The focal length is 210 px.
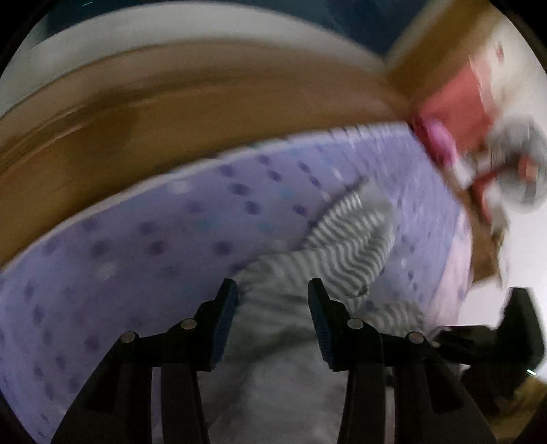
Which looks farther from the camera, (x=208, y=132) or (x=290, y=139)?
(x=290, y=139)

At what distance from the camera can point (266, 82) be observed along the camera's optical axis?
0.493 feet

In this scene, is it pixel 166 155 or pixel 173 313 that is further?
pixel 166 155

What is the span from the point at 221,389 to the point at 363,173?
0.935ft

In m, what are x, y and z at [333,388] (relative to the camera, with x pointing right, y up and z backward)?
(0.050, -0.130, -0.130)

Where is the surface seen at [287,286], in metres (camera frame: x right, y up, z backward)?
(0.011, -0.042, -0.152)

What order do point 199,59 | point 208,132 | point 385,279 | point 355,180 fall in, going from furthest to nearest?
point 355,180 > point 385,279 > point 208,132 > point 199,59

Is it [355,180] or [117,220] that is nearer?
[117,220]

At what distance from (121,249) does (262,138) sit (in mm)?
169

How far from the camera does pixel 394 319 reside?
175 millimetres

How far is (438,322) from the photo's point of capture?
210mm

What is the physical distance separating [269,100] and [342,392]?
0.877ft

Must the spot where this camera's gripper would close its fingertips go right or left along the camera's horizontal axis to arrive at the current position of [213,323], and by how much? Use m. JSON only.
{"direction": "left", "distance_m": 0.024}

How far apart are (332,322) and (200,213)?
120 mm

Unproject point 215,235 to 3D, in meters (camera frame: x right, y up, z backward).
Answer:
(-0.042, -0.004, -0.151)

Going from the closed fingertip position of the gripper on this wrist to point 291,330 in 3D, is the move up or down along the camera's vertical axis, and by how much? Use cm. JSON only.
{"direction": "down", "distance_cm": 3.9}

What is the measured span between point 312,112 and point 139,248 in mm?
228

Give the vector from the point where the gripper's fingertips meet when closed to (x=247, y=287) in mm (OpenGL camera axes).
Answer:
(-18, -6, -13)

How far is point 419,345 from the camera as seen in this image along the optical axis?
5.9cm

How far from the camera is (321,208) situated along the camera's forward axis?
20.2 cm

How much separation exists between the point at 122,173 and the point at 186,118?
0.209ft

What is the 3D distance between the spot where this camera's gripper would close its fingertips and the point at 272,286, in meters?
0.019

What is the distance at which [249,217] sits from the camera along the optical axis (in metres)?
0.167

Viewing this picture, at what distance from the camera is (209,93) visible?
12.6 centimetres

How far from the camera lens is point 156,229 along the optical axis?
0.442 ft

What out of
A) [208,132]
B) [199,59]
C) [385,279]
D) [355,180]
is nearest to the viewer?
[199,59]

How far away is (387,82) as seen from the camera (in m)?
0.363
